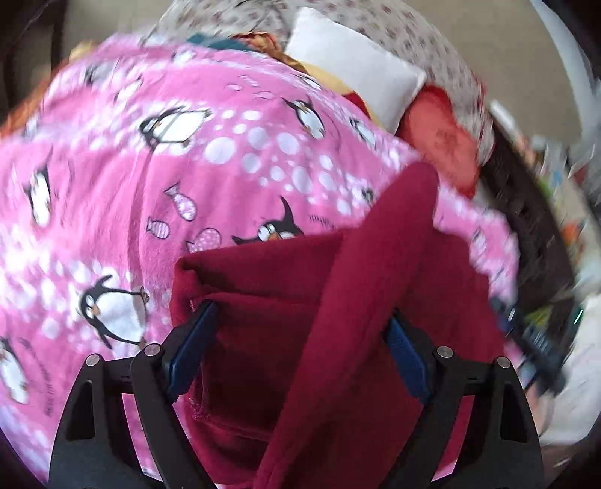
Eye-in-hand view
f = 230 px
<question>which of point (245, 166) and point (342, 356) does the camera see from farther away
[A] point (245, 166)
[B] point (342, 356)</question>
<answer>A</answer>
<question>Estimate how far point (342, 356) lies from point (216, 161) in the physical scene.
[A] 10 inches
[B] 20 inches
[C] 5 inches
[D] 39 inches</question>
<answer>C</answer>
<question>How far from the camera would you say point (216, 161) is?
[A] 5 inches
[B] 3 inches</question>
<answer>A</answer>
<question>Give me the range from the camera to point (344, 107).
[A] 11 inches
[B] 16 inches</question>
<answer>A</answer>
